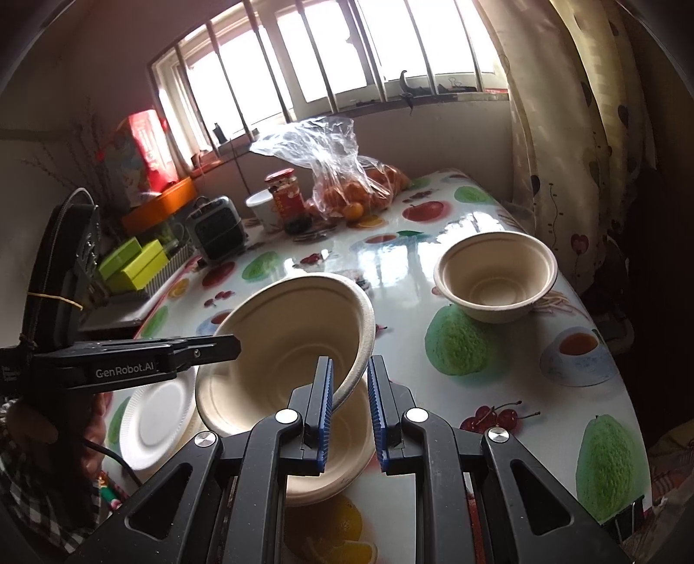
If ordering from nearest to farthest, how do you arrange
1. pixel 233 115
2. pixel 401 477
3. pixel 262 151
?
1. pixel 401 477
2. pixel 262 151
3. pixel 233 115

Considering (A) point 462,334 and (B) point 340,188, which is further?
(B) point 340,188

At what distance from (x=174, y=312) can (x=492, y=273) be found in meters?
0.550

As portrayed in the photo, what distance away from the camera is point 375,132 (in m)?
0.621

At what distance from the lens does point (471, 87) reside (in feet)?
1.704

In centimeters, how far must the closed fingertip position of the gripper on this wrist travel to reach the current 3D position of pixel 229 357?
9.1

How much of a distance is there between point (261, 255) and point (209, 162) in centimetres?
53.1

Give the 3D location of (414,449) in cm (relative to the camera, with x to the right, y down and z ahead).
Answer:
(2.0, 4.6, 6.8)

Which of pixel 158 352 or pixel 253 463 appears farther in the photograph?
pixel 158 352

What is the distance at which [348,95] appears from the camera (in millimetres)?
612

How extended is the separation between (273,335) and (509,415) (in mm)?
202

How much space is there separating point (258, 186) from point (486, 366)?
0.813 m

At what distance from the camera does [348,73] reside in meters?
0.599

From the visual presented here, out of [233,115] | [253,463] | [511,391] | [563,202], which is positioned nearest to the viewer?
[253,463]

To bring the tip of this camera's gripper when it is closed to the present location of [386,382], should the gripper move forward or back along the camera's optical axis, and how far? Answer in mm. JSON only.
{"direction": "back", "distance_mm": 31}

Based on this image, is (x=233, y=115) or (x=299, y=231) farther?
(x=233, y=115)

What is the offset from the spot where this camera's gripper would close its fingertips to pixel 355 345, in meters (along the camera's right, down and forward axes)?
(0.005, -0.004, 0.039)

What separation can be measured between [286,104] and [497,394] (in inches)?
32.33

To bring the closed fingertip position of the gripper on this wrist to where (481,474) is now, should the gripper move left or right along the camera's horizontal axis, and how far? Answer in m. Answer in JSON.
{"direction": "right", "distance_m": 0.039}

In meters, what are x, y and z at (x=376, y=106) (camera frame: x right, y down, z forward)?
(0.082, -0.509, 0.588)

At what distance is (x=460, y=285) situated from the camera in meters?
0.276

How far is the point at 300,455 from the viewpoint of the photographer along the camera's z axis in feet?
0.218

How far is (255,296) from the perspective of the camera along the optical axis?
20.0 centimetres

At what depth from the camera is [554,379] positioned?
6.69 inches

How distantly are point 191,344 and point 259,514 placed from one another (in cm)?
13.6

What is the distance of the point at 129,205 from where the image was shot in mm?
648

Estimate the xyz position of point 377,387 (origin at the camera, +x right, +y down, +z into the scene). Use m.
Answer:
(0.012, 0.035, 0.096)
